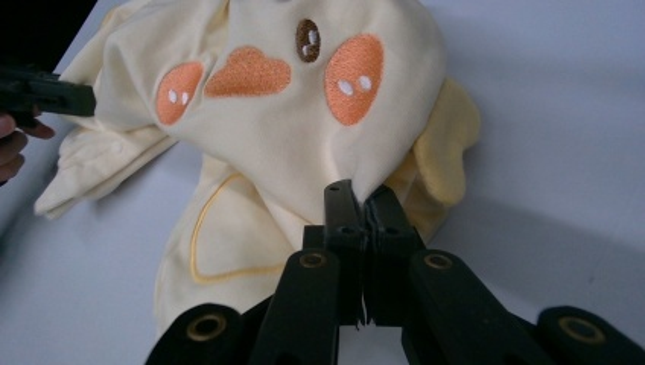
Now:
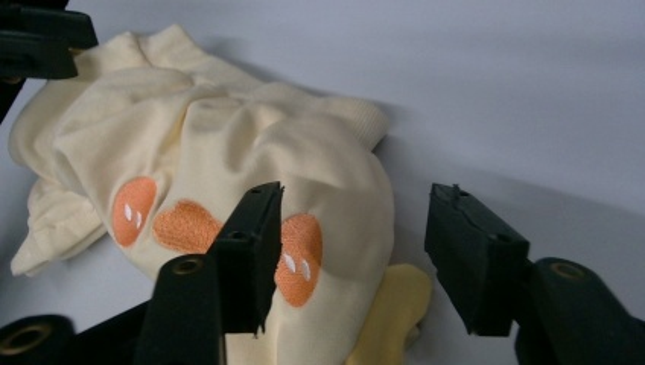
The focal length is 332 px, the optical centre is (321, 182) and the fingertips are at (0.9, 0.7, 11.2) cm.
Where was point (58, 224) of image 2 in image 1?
[86, 163]
